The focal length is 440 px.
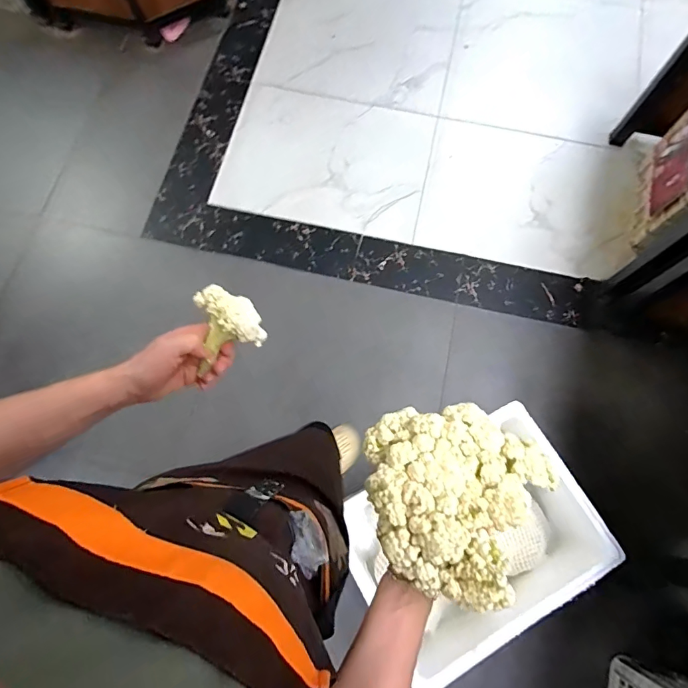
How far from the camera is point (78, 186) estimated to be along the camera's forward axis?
2020 millimetres

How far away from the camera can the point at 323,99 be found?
1.877 metres

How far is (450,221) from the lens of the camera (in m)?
1.705

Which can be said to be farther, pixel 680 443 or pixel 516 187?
pixel 516 187

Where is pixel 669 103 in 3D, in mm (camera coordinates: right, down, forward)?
(1174, -868, 1585)

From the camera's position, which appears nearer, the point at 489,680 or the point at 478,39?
the point at 489,680

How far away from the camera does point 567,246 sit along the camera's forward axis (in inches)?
66.67

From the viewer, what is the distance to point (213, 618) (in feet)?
0.848

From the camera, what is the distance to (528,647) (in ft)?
4.776

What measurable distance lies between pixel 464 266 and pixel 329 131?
0.811m

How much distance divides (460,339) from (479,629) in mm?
878

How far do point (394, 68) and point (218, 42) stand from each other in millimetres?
834

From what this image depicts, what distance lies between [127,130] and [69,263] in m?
0.700

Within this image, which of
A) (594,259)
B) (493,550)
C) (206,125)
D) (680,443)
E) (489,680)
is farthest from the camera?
(206,125)

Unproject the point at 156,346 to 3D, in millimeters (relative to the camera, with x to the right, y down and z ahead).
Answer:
(-195, 2, 457)

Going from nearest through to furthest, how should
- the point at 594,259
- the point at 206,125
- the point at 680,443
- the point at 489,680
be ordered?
the point at 680,443, the point at 489,680, the point at 594,259, the point at 206,125

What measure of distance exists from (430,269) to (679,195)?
2.739 ft

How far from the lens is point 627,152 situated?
182.4cm

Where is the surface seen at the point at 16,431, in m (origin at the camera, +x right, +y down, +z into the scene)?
(-0.321, 0.086, 0.431)

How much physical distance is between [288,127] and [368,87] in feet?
1.272

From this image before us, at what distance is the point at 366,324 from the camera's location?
62.07 inches

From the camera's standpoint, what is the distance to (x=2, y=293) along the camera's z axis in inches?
73.15

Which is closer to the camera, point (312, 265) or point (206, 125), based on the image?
point (312, 265)
